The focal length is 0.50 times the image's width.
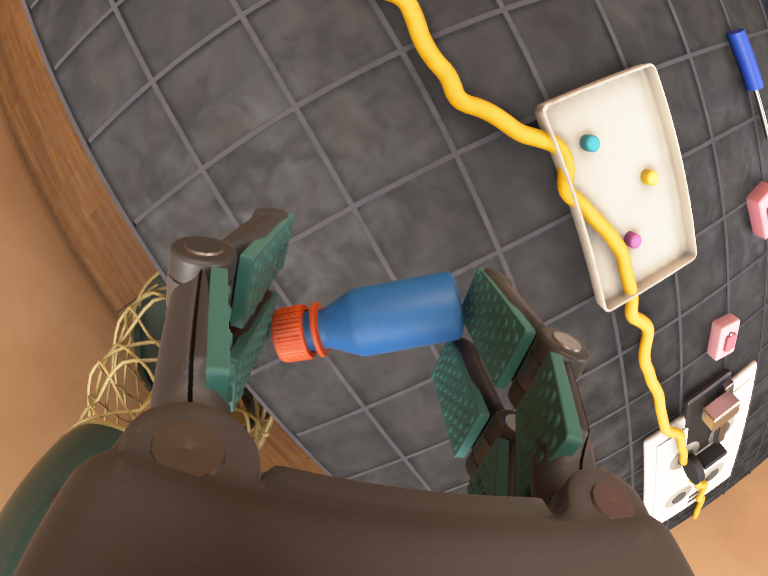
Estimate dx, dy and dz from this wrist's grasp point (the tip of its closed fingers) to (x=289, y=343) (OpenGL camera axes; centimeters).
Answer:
(-2.9, -0.9, -0.8)

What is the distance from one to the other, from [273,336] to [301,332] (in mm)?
11

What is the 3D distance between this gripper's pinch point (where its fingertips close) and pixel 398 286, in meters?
0.018

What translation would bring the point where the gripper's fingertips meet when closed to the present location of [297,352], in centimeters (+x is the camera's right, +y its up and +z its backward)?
(-2.7, -1.2, -0.9)

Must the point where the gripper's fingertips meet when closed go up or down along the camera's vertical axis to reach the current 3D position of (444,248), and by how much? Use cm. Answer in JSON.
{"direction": "up", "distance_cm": 4.8}

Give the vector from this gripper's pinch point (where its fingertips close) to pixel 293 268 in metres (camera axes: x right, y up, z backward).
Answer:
(-0.079, 0.030, -0.225)

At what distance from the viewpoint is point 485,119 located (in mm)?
290

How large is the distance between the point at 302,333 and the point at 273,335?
1.1 centimetres

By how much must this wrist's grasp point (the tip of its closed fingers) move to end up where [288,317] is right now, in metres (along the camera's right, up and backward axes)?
(-0.030, 0.001, -0.010)

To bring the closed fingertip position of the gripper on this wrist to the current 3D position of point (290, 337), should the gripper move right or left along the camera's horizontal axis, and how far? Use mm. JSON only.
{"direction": "left", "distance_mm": 29}

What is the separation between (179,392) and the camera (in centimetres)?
4.7

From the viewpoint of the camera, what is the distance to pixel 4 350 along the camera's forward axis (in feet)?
2.219

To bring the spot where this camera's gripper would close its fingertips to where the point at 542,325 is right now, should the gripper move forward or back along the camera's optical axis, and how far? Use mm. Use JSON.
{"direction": "back", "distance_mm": 25}

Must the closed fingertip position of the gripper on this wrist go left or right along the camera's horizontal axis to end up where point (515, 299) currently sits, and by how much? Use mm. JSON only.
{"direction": "right", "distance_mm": 45}

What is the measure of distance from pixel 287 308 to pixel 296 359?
0.065 ft

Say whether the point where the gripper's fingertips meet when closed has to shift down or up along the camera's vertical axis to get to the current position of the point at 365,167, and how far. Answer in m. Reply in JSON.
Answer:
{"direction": "up", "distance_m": 0.114}

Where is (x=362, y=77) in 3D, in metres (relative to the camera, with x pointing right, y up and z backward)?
(-0.018, 0.174, -0.288)

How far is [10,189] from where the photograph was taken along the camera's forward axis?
32.79 inches

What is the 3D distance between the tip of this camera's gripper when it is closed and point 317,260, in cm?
23.2

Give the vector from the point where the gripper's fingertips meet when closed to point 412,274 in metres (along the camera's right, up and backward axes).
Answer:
(0.031, 0.024, -0.232)
